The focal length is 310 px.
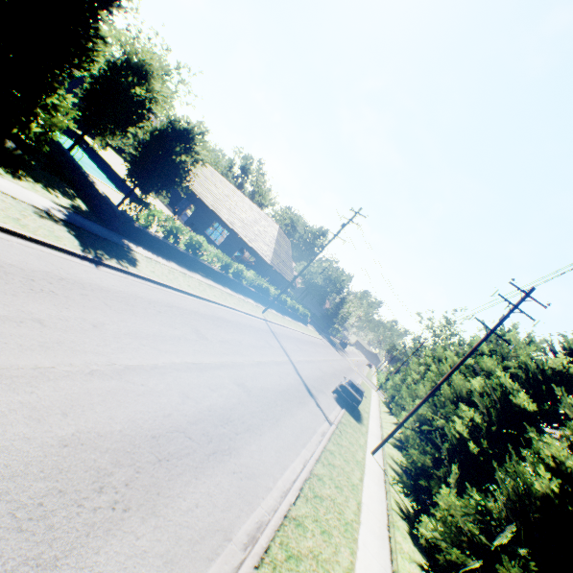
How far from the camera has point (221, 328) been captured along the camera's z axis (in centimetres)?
1420

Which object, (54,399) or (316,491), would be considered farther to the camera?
(316,491)

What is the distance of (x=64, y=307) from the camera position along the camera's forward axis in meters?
6.84

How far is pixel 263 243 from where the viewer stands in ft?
117

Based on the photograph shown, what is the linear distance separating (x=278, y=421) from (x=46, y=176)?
1373 cm

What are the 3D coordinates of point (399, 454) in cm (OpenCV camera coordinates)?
(774, 1151, 2072)

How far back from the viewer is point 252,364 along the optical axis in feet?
44.2

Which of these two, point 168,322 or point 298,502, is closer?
point 298,502

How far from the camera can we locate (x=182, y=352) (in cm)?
933

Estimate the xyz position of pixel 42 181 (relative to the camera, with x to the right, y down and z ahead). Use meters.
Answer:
(-9.51, -4.06, 12.17)

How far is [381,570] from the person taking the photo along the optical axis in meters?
7.61

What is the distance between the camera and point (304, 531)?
259 inches

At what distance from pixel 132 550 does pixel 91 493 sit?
0.90 m

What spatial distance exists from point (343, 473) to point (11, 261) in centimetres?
1152

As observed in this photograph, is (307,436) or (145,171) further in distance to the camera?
(145,171)

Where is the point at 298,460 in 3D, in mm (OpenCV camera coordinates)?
(351, 5344, 9345)

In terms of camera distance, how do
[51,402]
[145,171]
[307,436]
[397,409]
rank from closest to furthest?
[51,402] < [307,436] < [145,171] < [397,409]

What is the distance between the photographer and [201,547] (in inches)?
182

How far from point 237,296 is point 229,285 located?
1201mm

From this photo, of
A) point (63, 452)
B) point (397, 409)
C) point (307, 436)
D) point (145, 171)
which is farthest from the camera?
point (397, 409)

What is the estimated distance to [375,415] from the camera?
92.1 feet

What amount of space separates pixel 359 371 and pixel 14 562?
5743 centimetres

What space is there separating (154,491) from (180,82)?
7766 cm
